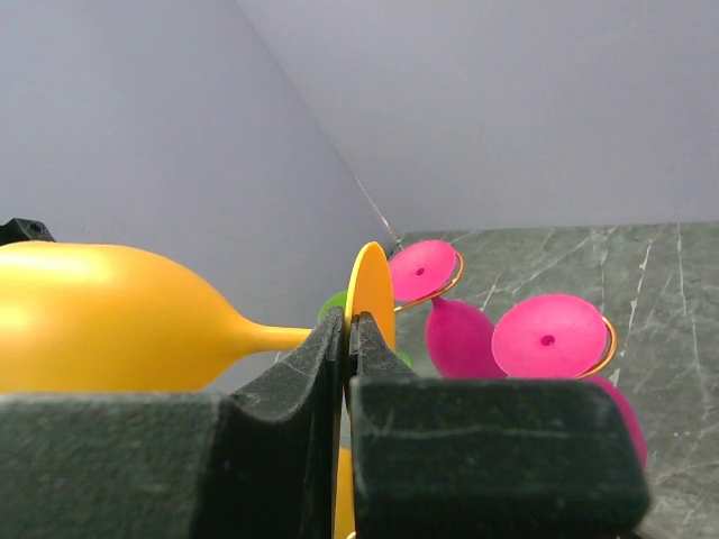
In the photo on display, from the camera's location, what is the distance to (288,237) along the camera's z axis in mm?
844

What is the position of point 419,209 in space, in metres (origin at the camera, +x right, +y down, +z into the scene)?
(0.111, -0.123, 0.955)

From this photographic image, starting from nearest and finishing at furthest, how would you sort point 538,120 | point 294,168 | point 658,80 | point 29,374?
point 29,374, point 658,80, point 538,120, point 294,168

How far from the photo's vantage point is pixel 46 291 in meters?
0.162

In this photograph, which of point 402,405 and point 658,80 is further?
point 658,80

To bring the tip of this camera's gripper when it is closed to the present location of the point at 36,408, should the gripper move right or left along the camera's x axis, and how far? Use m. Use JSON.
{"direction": "left", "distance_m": 0.023}

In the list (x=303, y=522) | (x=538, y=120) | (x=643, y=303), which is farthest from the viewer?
(x=538, y=120)

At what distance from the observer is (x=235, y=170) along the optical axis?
0.762 metres

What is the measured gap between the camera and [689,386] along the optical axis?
0.505 meters

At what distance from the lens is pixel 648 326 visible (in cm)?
57.9

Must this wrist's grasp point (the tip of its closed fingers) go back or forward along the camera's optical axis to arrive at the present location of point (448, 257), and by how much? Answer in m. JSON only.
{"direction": "forward", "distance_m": 0.253}

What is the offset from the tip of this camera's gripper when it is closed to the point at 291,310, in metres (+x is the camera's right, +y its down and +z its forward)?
(-0.144, 0.068, 0.704)

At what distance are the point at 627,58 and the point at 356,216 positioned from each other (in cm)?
57.6

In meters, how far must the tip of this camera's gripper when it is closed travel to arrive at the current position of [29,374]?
0.119

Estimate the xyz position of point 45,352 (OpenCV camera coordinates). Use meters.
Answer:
(-0.114, 0.030, 0.155)

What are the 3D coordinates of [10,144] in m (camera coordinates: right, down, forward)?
(-0.443, -0.151, 0.542)

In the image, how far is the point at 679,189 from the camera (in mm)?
634

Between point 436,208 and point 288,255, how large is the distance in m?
0.322

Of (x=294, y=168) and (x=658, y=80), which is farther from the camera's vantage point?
(x=294, y=168)

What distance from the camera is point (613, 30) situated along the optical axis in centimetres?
52.2

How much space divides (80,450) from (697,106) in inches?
27.44

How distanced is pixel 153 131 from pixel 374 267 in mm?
622

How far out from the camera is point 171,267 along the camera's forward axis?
0.609ft

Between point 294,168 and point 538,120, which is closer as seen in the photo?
point 538,120

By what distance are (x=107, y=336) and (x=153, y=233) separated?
56.5cm

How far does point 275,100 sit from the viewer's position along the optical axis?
32.25 inches

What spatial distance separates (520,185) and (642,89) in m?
0.245
